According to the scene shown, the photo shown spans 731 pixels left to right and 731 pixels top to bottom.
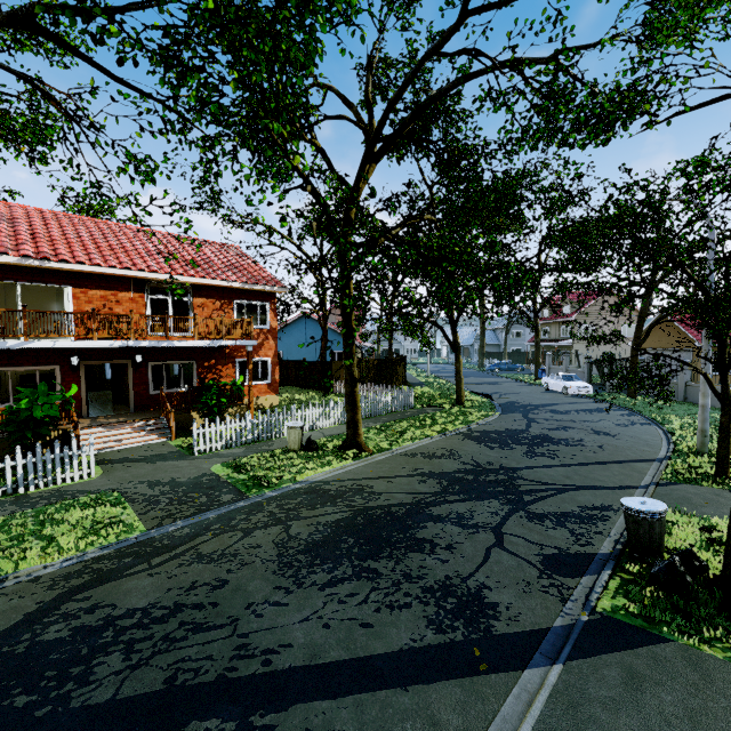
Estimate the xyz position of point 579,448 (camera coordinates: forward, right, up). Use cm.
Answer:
(1312, 769, -297)

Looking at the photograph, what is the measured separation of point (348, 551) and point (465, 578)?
209cm

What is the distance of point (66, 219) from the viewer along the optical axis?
55.8 feet

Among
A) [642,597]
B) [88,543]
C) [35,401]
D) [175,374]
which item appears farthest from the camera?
[175,374]

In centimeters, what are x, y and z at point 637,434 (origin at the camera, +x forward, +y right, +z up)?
(1497, 1116, -283)

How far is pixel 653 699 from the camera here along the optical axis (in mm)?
3873

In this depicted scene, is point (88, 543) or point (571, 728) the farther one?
point (88, 543)

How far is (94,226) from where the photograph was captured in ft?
56.7

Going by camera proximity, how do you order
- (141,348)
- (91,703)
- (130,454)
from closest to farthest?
(91,703) → (130,454) → (141,348)

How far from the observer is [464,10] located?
8.02 metres

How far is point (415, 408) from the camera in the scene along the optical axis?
69.0 ft

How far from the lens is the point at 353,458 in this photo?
12227mm

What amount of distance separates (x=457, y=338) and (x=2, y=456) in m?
20.5

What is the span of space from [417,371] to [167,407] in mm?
36563

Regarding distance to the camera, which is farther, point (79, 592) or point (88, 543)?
point (88, 543)

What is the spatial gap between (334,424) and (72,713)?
518 inches

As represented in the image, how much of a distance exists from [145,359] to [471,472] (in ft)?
46.4

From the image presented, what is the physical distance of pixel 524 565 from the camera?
6.28m

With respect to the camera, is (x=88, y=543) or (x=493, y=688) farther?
(x=88, y=543)

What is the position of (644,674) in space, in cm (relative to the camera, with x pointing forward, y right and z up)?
(417, 319, -353)

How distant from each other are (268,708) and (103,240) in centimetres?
1887

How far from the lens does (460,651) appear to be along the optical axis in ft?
14.9

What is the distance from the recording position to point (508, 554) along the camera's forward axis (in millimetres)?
6617
